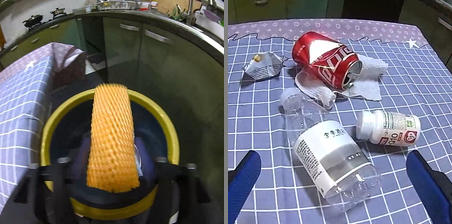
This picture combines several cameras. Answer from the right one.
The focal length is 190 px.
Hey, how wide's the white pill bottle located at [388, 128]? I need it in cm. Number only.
4.5
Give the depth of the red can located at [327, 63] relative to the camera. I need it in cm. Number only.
28.2
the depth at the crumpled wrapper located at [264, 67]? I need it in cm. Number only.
30.9
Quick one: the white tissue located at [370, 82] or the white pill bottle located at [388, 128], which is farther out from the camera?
white tissue
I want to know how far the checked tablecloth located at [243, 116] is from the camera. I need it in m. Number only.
0.263
